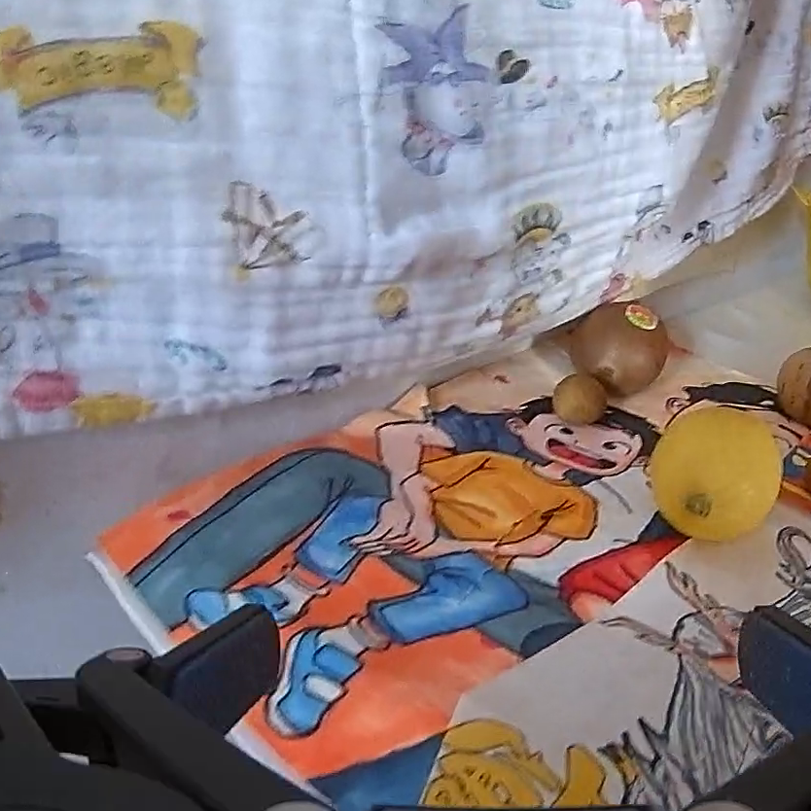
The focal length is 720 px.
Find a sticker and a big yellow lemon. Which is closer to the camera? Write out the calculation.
Sticker: pixel (643, 316), depth ≈ 39.4 cm
Big yellow lemon: pixel (715, 475), depth ≈ 26.8 cm
Compare the depths: 26.8 < 39.4
Closer: big yellow lemon
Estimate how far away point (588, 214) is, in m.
0.337
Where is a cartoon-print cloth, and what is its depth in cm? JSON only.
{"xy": [270, 84], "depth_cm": 20.1}
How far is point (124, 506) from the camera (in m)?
0.253
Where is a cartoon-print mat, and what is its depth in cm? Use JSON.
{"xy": [465, 502], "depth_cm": 29.7}
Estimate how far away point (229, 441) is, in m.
0.287
